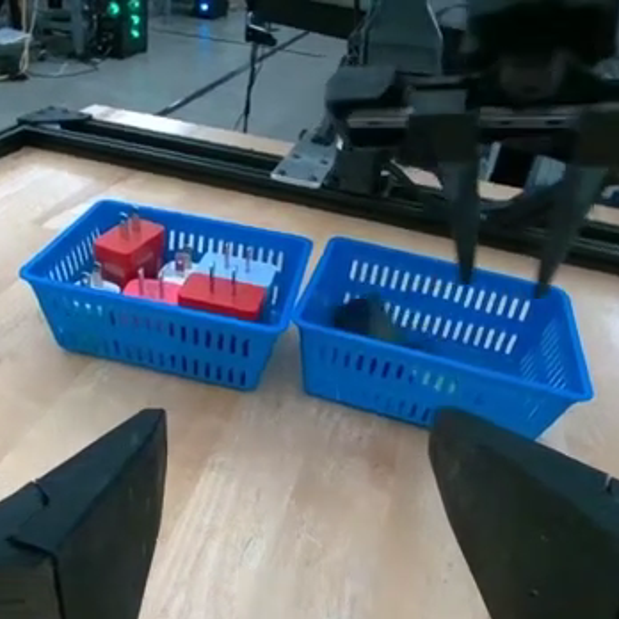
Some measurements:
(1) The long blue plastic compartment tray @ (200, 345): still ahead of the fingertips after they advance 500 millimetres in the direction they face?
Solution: No
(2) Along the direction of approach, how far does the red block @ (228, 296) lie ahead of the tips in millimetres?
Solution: 208
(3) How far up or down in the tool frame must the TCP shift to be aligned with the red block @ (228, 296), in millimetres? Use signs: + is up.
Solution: -37
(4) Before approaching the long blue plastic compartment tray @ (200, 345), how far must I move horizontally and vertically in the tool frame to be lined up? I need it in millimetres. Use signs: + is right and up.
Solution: (-35, -64)
